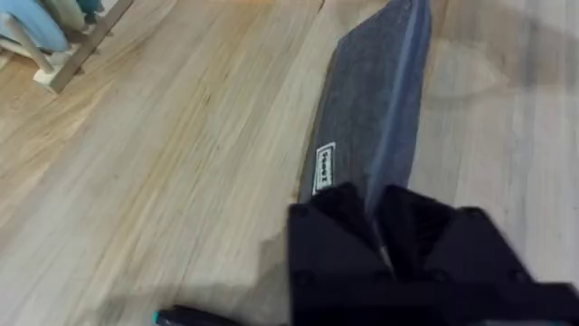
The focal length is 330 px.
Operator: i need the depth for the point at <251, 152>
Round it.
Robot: 28 cm
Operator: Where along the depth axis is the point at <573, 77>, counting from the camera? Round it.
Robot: 37 cm
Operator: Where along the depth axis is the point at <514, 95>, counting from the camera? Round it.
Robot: 35 cm
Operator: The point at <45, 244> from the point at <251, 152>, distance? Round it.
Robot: 16 cm
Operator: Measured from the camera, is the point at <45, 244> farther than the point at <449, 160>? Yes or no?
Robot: No
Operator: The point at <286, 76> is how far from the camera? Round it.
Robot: 32 cm
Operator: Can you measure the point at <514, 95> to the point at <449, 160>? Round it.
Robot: 12 cm
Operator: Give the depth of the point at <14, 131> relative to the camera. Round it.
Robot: 26 cm
